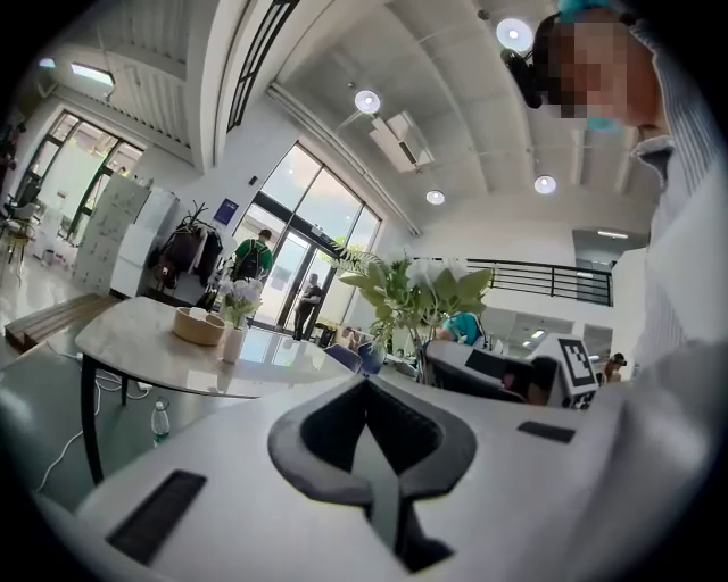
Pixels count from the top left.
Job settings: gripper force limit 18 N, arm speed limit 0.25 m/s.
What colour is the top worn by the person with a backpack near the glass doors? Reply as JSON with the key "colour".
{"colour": "green"}
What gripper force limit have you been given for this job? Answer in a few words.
18 N
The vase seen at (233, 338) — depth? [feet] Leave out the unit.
1.7
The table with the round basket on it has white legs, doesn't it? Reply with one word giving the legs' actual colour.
Black
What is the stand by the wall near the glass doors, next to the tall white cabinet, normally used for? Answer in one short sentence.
It is normally used for hanging coats and bags.
